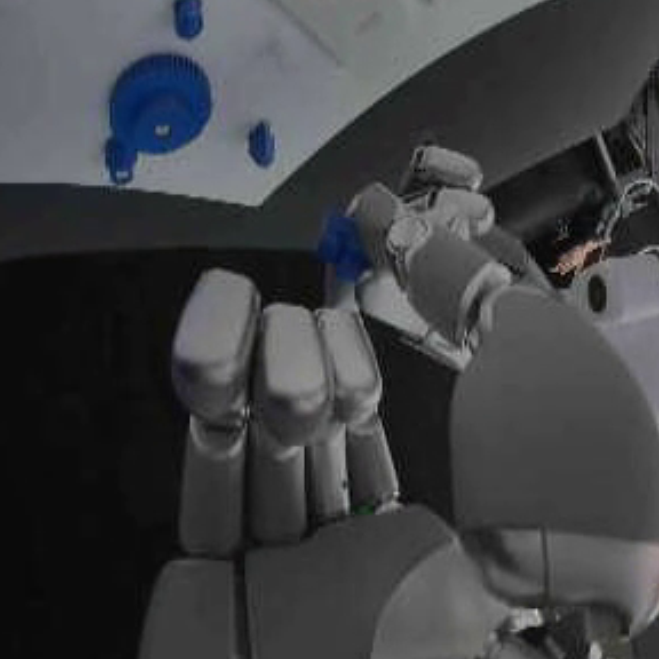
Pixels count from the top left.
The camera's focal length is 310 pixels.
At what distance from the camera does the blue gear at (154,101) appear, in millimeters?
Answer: 142 millimeters
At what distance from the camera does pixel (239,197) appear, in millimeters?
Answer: 302 millimeters
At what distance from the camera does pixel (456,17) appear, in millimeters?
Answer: 159 millimeters
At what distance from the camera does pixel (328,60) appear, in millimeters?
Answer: 180 millimeters
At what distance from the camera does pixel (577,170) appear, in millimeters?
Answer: 945 millimeters
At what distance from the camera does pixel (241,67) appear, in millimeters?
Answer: 164 millimeters
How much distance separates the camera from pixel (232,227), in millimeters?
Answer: 365 millimeters
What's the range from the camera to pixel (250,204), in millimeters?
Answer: 324 millimeters
